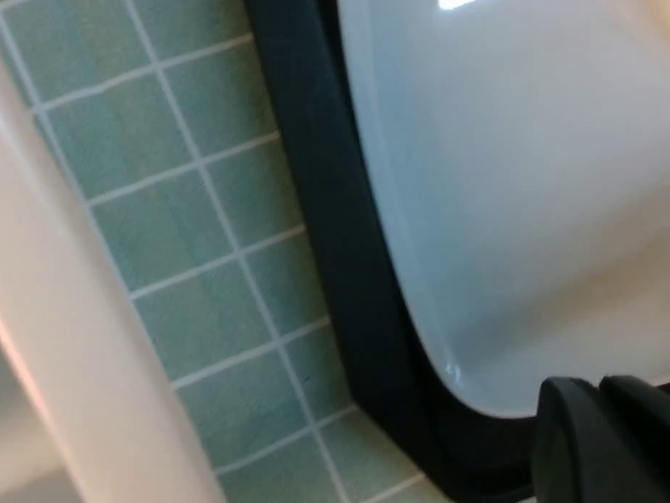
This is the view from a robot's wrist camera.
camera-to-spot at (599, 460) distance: 89 mm
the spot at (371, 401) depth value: 243 mm
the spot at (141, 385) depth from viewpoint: 119 mm
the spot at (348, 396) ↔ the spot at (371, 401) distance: 28 mm
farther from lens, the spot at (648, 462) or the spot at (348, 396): the spot at (348, 396)
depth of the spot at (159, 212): 253 mm
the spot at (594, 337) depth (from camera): 278 mm
